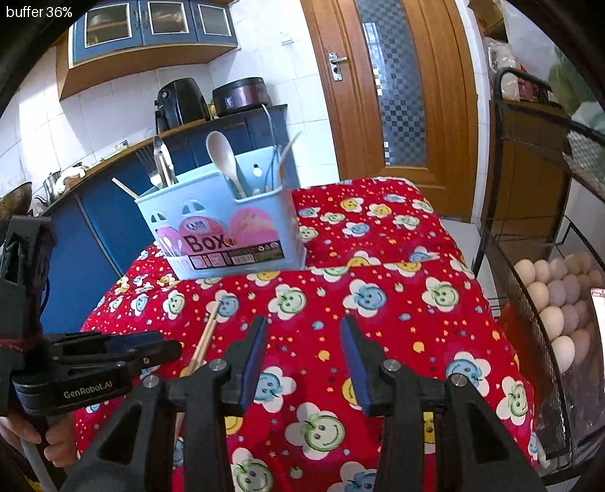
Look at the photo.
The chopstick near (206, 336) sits 8.2 in from the camera.
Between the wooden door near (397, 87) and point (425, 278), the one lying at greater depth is the wooden door near (397, 87).
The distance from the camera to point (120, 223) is 21.3 in.
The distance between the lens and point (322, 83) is 40.3 in.
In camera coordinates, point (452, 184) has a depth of 43.4 in.
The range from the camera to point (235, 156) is 9.7 in.
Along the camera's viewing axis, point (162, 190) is 8.3 in out.
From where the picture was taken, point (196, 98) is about 32.8 in away.
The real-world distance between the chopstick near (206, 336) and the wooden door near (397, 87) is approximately 53.5 in.
